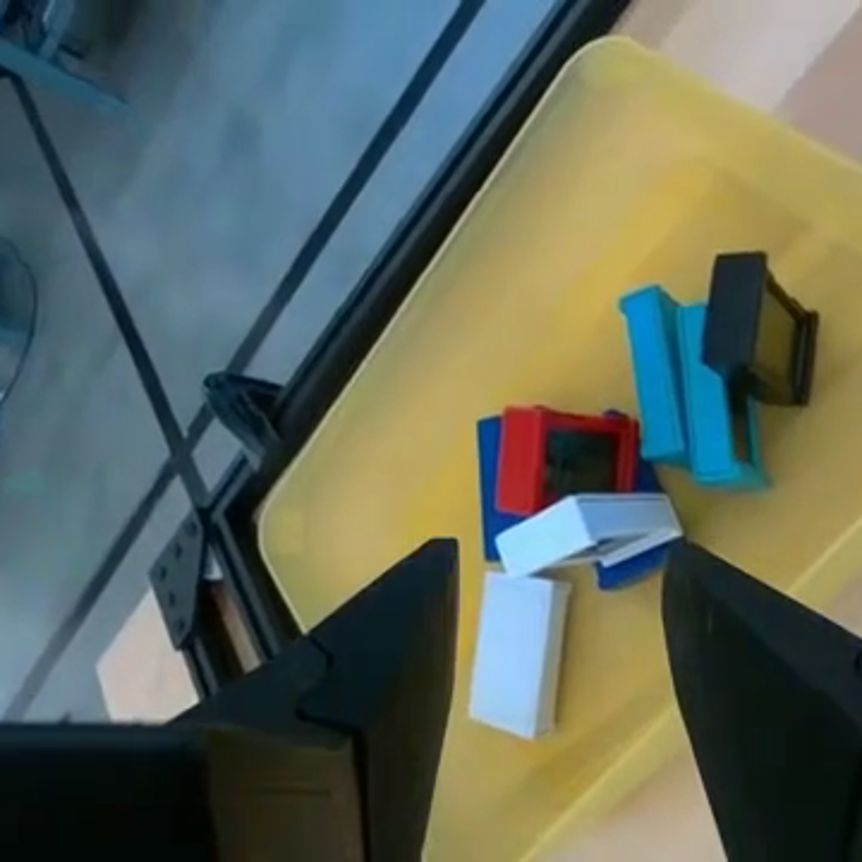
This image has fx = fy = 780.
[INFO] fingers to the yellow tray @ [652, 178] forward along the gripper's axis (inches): 9.9
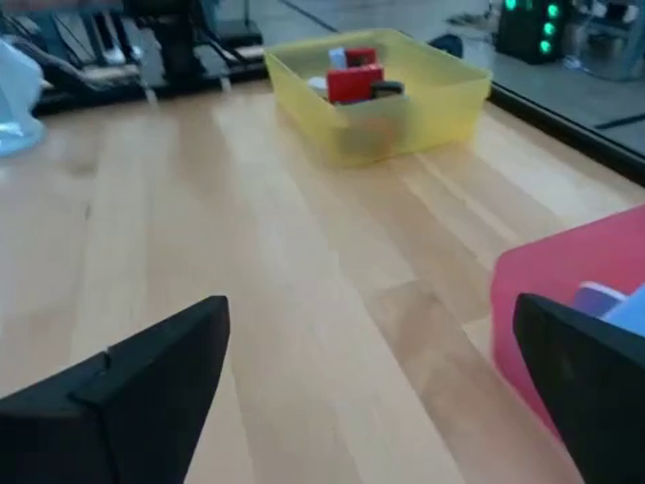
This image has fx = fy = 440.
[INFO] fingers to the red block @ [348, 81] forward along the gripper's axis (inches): 16.1
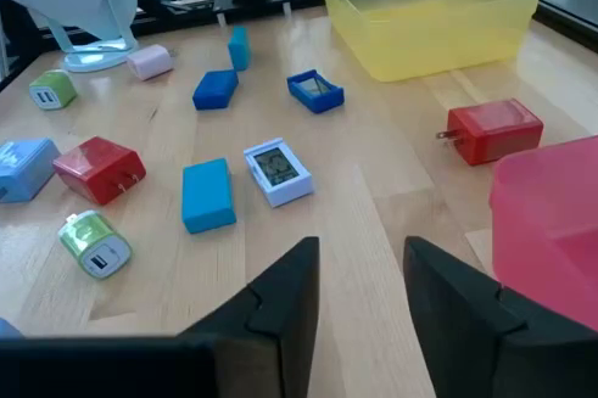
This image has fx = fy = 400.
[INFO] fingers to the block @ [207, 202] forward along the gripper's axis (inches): 6.3
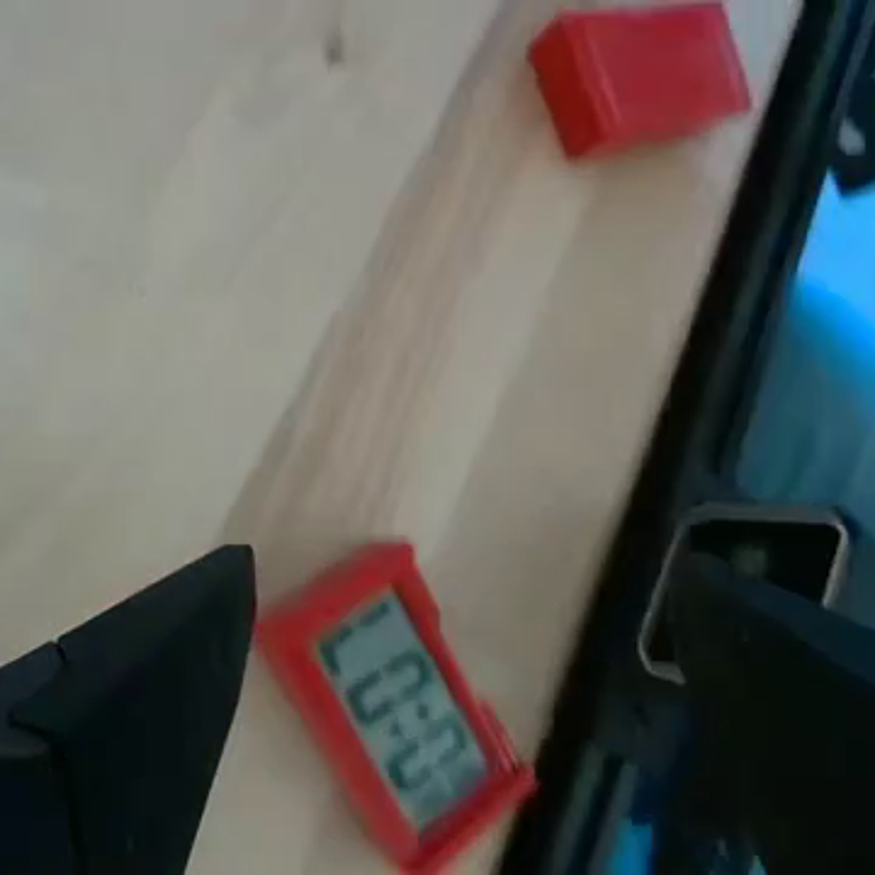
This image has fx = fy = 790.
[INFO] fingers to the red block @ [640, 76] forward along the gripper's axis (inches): 5.2
